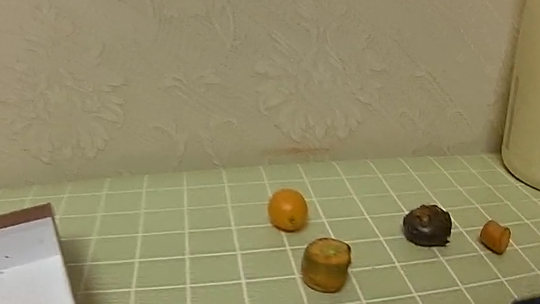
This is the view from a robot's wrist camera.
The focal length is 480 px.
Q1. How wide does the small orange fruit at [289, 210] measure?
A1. 3.1 cm or so.

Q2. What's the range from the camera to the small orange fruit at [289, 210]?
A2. I'd say 35.9 cm.

